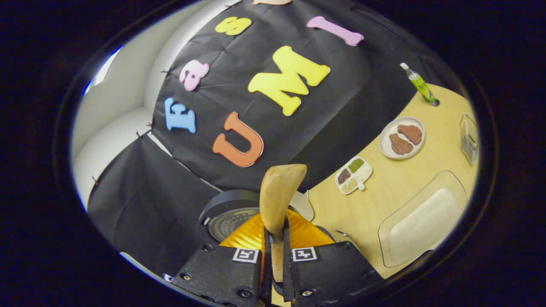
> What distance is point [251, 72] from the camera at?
Roughly 23.3 inches.
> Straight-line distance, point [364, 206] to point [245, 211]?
Roughly 15.2 inches.
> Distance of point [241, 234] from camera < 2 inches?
No.
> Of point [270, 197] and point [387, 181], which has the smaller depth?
Point [270, 197].
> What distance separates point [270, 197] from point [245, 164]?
Roughly 29.4 inches.
